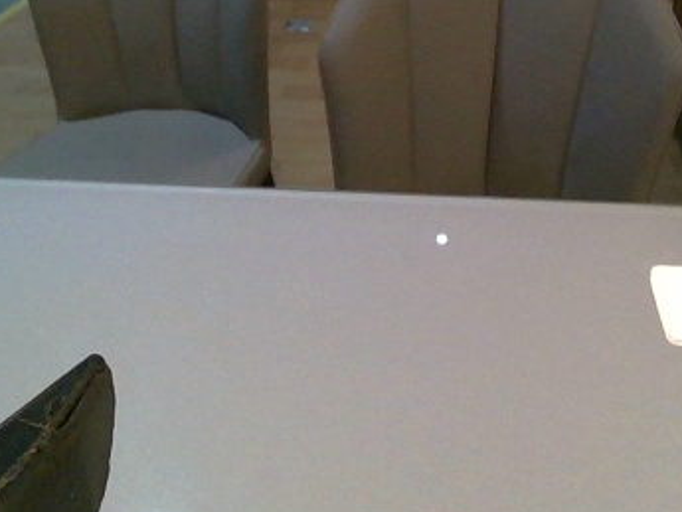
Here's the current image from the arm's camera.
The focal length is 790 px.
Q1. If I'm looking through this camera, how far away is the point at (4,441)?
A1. 82 mm from the camera.

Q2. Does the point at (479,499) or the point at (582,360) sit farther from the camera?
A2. The point at (582,360) is farther.

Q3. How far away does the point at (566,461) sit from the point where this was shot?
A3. 529 mm from the camera.

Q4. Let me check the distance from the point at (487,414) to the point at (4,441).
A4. roughly 511 mm

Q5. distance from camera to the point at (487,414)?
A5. Roughly 565 mm.

